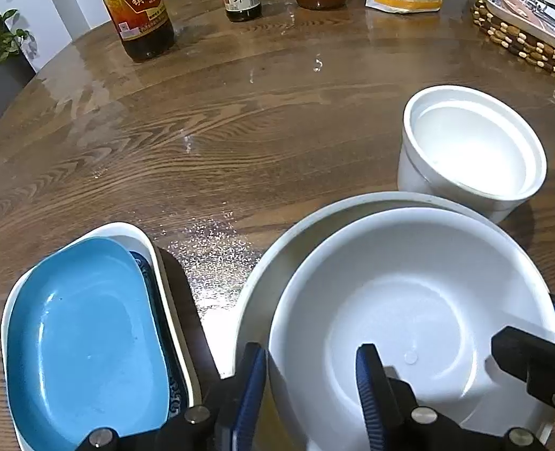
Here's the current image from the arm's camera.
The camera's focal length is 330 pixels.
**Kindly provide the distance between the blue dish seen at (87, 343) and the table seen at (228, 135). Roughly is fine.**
18 cm

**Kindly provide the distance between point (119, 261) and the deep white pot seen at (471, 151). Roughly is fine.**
22 cm

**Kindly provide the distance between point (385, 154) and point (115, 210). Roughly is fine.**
20 cm

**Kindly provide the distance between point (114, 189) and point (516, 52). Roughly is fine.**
46 cm

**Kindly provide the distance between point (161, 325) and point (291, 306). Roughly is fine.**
7 cm

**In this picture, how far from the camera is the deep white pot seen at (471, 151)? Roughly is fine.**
18 cm

